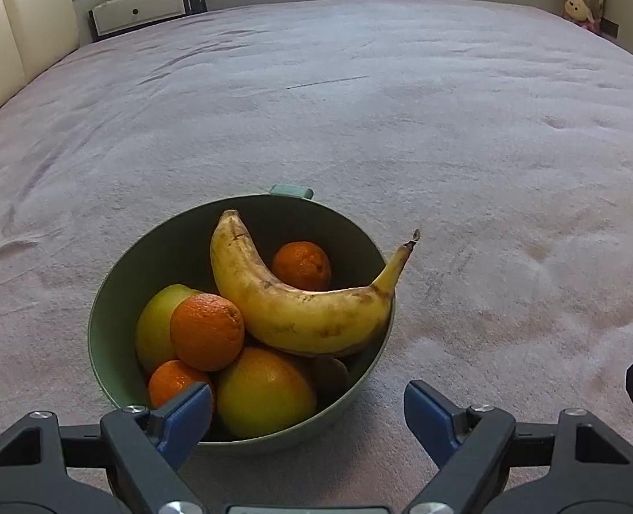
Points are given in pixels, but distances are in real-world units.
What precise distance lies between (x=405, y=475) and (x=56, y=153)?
0.719 metres

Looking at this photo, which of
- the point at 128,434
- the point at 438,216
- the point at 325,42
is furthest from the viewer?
the point at 325,42

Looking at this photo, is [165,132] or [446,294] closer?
[446,294]

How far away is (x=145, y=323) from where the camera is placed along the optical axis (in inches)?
10.72

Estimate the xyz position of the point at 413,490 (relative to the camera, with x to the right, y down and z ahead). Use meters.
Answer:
(0.059, 0.139, 0.225)

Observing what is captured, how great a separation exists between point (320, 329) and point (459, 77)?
2.091ft

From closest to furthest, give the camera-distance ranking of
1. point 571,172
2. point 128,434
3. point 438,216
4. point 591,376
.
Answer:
1. point 128,434
2. point 591,376
3. point 438,216
4. point 571,172

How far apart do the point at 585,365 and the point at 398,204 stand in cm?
23.7

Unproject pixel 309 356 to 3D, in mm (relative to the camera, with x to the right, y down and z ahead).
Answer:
(-4, 58, 247)

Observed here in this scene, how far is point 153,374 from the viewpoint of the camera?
23.9cm

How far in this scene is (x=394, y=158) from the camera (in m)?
0.493

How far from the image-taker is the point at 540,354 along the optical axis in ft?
0.936

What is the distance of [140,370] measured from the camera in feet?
0.887

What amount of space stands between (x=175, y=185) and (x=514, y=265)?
1.252 feet

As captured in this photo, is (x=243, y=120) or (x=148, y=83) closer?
(x=243, y=120)

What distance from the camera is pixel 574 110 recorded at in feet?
1.942

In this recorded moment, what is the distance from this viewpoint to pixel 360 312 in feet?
0.760

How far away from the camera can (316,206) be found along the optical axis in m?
0.308

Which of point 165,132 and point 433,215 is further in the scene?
point 165,132

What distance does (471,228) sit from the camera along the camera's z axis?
0.390m

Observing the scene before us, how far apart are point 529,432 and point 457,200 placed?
364mm

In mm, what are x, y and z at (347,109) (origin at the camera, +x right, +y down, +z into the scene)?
(46, -218, 606)

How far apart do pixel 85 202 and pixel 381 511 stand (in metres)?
0.539
